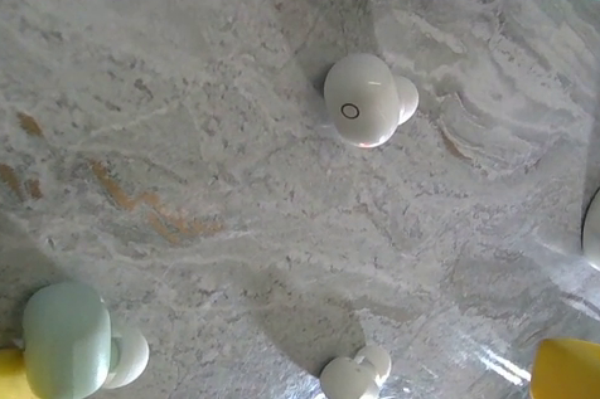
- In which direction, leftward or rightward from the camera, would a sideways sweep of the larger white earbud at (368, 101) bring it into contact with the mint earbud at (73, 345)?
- leftward
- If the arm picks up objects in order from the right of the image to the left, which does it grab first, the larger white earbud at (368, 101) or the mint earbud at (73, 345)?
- the larger white earbud
